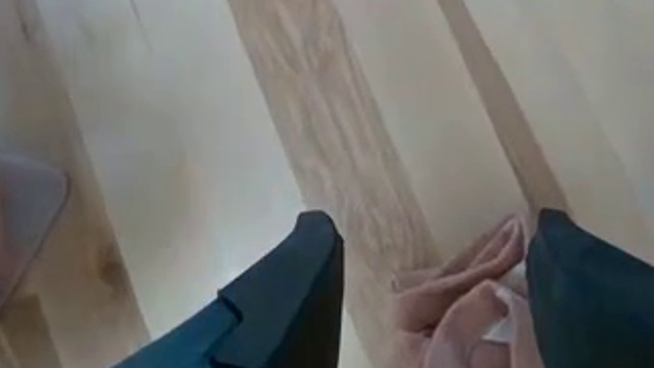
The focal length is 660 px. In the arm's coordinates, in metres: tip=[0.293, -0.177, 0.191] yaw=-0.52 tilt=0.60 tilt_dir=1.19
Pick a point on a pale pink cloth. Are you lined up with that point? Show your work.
Pale pink cloth: at (468, 297)
Going straight down, the gripper lands at: (437, 276)
Offset right in the image ≈ 0.011 m
Offset up in the image ≈ -0.009 m
Image right, in the arm's axes = (cos(yaw), sin(yaw)) = (cos(-0.52), sin(-0.52)) = (0.868, -0.497)
Image up, in the arm's axes = (-sin(yaw), cos(yaw)) = (0.497, 0.868)
Move = offset right * image right + offset up * image up = 0.011 * (0.868, -0.497) + (-0.009) * (0.497, 0.868) = (0.005, -0.013) m
New position = tip + move = (0.293, -0.177) + (0.005, -0.013) = (0.298, -0.190) m
Distance to move = sqrt(0.005^2 + (-0.013)^2) = 0.014 m
Lined up (within 0.02 m)? 0.014 < 0.02, so yes
